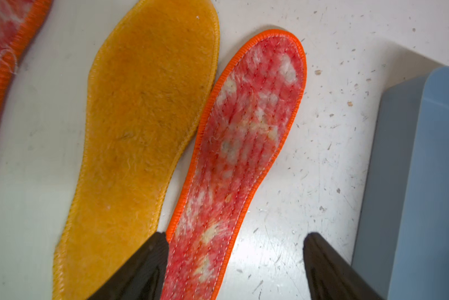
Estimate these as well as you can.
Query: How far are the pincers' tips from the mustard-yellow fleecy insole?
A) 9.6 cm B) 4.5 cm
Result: A
